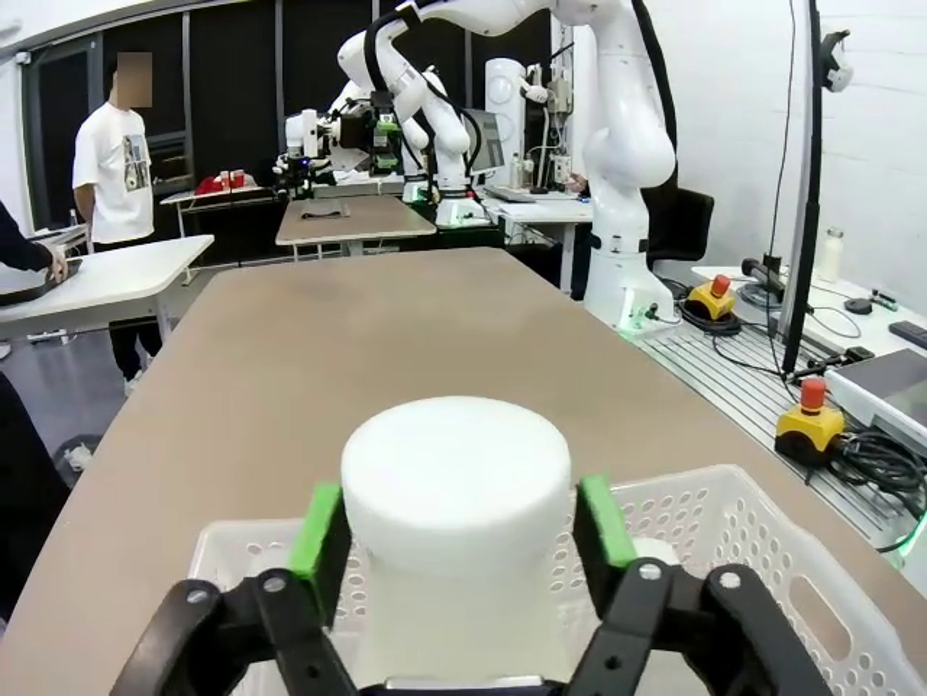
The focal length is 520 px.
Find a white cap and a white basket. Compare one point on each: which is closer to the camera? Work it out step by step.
White cap: pixel (455, 482), depth: about 11.0 cm
White basket: pixel (719, 521), depth: about 26.9 cm
Compare the depths: 11.0 < 26.9
Answer: white cap
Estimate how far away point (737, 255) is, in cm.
303.9
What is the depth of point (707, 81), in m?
2.968
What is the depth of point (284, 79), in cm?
390.6
